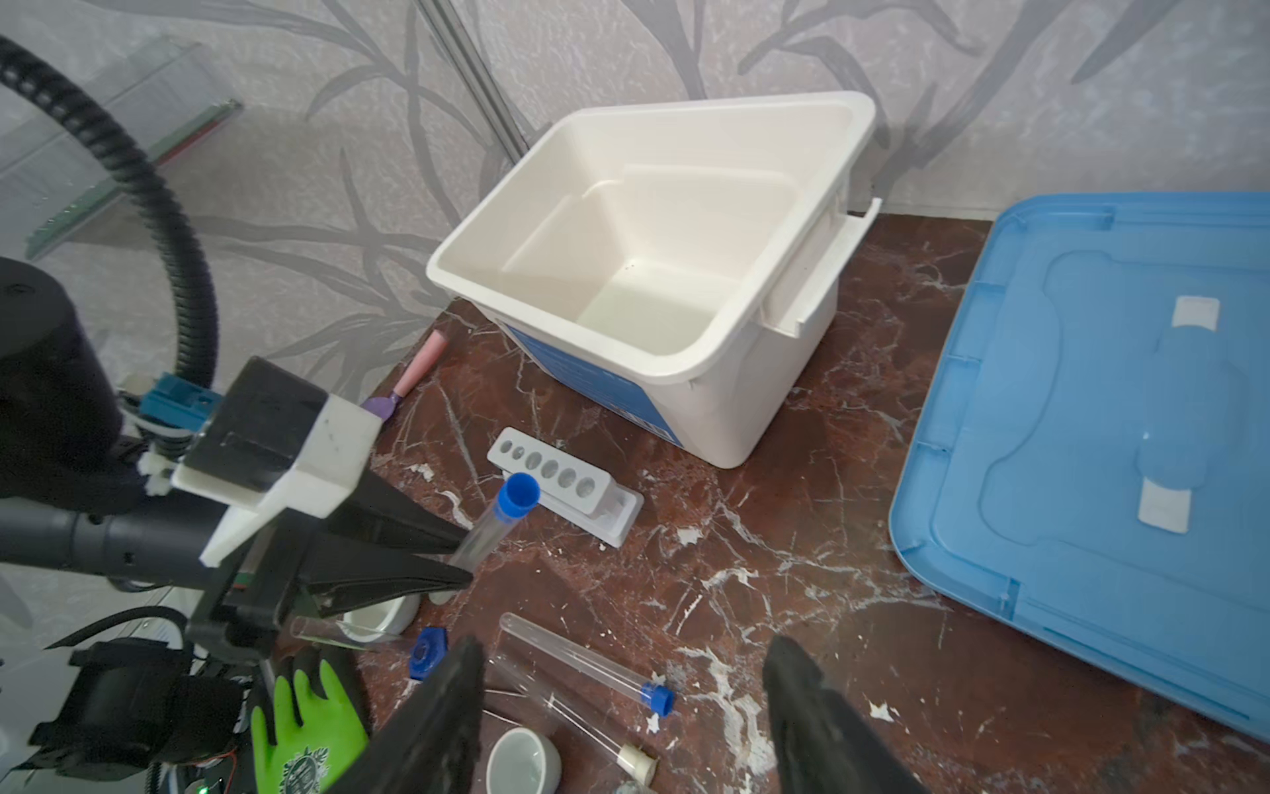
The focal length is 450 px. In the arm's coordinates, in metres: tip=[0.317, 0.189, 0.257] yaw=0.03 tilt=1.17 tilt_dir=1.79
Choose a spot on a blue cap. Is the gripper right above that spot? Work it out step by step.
Blue cap: pixel (659, 699)
Where the gripper would land: (777, 730)
Error right in the picture ≈ -0.073 m
Error up in the picture ≈ 0.018 m
Picture right, in the arm's axes = (cos(yaw), sin(yaw)) = (cos(0.03), sin(0.03)) = (1.000, 0.030)
Picture up, in the arm's axes = (-sin(yaw), cos(yaw)) = (-0.030, 1.000)
Move = error right * picture right + error up * picture up = -0.073 * (1.000, 0.030) + 0.018 * (-0.030, 1.000) = (-0.074, 0.016) m
Target = tip + move = (0.317, 0.189) + (-0.074, 0.016) = (0.243, 0.205) m
Distance to move = sqrt((-0.074)^2 + 0.016^2) = 0.076 m
Lined up (within 0.02 m)? 0.076 >= 0.02, so no
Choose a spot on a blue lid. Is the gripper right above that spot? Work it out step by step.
Blue lid: pixel (1082, 505)
Where the gripper would land: (777, 730)
Error right in the picture ≈ 0.203 m
Error up in the picture ≈ 0.099 m
Picture right, in the arm's axes = (cos(yaw), sin(yaw)) = (cos(0.03), sin(0.03)) = (1.000, 0.030)
Picture up, in the arm's axes = (-sin(yaw), cos(yaw)) = (-0.030, 1.000)
Move = error right * picture right + error up * picture up = 0.203 * (1.000, 0.030) + 0.099 * (-0.030, 1.000) = (0.200, 0.105) m
Target = tip + move = (0.317, 0.189) + (0.200, 0.105) = (0.517, 0.294) m
Distance to move = sqrt(0.200^2 + 0.105^2) = 0.226 m
Lined up (within 0.02 m)? 0.226 >= 0.02, so no
